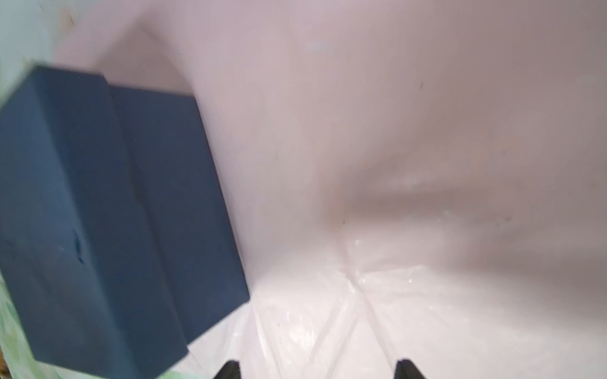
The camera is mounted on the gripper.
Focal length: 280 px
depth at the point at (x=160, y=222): 14.6 centimeters
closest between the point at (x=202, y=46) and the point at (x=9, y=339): the point at (x=202, y=46)
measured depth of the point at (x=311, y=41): 14.1 centimeters
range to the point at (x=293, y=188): 15.7 centimeters
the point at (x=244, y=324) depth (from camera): 19.3 centimeters
